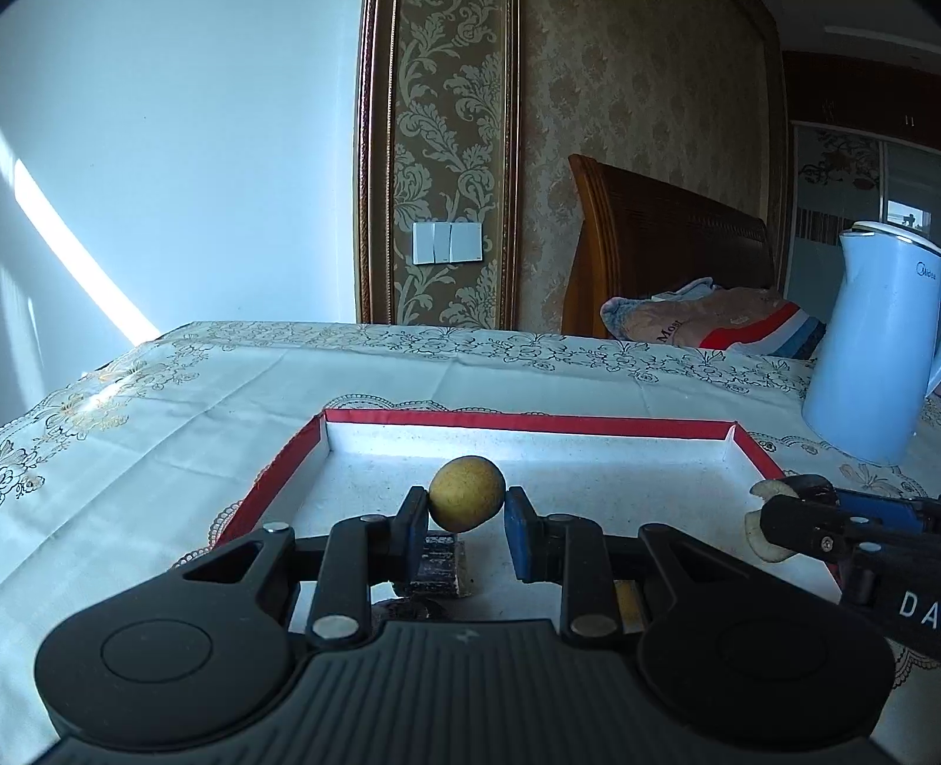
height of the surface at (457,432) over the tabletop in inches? 0.9 inches
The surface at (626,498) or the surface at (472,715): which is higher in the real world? the surface at (472,715)
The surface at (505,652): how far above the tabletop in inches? 4.7 inches
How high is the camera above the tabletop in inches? 6.8 inches
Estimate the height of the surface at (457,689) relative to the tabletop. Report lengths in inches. 4.7 inches
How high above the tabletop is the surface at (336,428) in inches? 0.9 inches
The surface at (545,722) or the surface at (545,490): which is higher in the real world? the surface at (545,722)
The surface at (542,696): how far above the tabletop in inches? 4.7 inches
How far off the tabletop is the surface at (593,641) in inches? 4.6 inches
